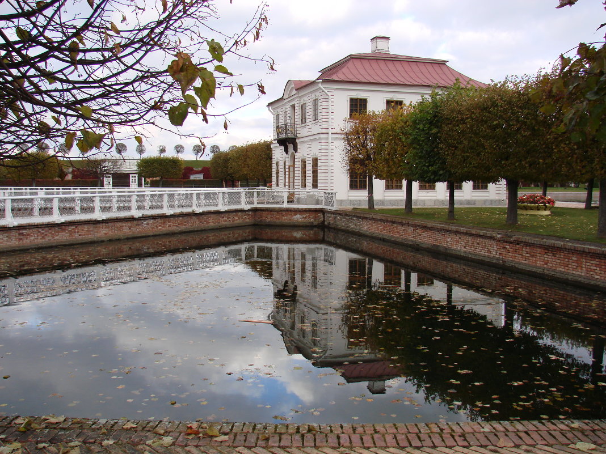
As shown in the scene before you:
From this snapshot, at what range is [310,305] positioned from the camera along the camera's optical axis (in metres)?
10.2

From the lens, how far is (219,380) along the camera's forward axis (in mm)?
6215

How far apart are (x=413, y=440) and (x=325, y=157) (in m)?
29.5

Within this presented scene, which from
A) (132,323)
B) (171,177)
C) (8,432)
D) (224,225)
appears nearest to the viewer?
(8,432)

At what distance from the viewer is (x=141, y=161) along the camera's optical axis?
63.4 m

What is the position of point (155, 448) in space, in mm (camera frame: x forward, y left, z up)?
(4059, 1223, -1835)

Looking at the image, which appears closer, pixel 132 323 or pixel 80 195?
pixel 132 323

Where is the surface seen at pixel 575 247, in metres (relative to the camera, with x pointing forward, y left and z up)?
(11.87, -6.59, -0.49)

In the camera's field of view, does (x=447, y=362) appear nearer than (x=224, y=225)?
Yes

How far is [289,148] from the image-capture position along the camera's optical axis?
3869cm

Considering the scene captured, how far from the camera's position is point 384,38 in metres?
38.2

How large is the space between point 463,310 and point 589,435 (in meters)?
5.55

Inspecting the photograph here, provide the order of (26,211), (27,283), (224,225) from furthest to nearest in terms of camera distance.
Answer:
(224,225) > (26,211) > (27,283)

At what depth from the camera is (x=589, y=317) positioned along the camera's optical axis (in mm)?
9195

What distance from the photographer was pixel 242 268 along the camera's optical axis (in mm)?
14898

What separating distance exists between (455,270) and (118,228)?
574 inches

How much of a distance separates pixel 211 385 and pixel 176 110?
418 centimetres

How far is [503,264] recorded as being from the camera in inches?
568

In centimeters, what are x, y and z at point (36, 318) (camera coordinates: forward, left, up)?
(905, 491, -168)

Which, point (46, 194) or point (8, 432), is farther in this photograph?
point (46, 194)

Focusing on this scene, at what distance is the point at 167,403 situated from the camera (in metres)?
5.50

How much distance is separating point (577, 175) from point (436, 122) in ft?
28.3

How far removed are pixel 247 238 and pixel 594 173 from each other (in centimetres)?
1492
